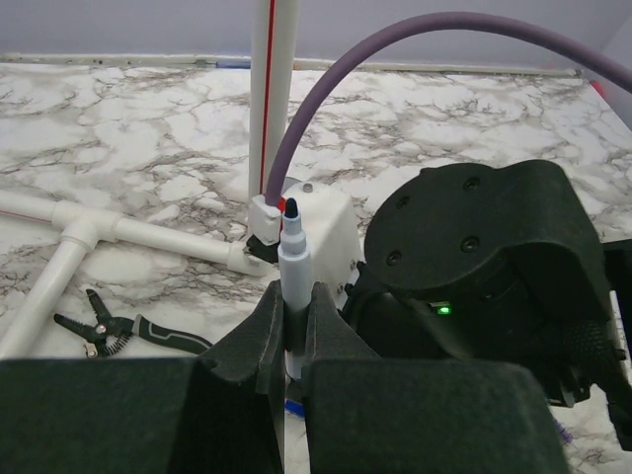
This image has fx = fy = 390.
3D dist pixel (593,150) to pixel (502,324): 0.737 m.
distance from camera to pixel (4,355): 0.338 m.
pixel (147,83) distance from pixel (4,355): 0.425 m.
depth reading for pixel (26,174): 0.467 m.
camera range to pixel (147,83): 0.588 m.
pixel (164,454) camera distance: 0.035 m.
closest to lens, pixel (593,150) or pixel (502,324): Pixel (502,324).
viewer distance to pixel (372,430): 0.030 m.
